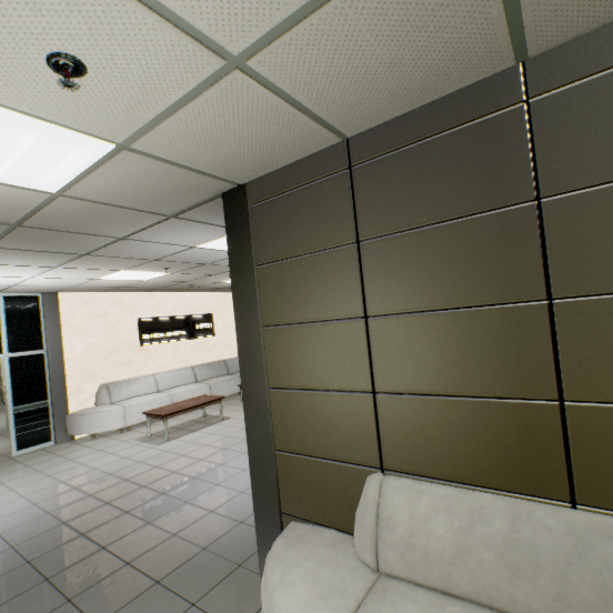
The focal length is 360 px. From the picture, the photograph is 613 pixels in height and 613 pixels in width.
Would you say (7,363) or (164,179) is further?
(7,363)

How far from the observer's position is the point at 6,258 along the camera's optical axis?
4.46m

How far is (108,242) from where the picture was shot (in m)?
4.25

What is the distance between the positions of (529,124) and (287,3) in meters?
1.29

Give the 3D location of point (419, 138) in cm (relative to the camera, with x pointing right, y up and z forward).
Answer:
(66, 99, 211)

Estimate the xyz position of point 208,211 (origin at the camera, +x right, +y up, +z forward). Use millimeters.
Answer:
(-969, 934, 3513)

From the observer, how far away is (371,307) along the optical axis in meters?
2.33

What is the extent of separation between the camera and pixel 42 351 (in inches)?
299

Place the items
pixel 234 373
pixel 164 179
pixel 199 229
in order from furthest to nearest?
pixel 234 373 > pixel 199 229 > pixel 164 179

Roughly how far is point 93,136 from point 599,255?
270cm

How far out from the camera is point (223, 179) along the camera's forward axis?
2.82 metres

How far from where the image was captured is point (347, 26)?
4.74 ft

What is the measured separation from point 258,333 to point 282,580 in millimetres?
1633

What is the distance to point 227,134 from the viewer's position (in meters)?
2.15

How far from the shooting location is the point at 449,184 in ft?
6.64

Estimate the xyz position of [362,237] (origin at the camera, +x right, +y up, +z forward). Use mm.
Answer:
(369, 454, 2347)

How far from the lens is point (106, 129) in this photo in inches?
77.3

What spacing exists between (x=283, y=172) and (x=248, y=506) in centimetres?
371

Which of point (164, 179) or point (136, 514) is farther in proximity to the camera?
point (136, 514)

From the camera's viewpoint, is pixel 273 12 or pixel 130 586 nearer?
pixel 273 12

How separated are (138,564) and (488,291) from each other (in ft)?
12.6

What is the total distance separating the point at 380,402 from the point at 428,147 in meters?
1.58

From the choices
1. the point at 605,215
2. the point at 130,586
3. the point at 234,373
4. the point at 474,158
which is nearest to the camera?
the point at 605,215
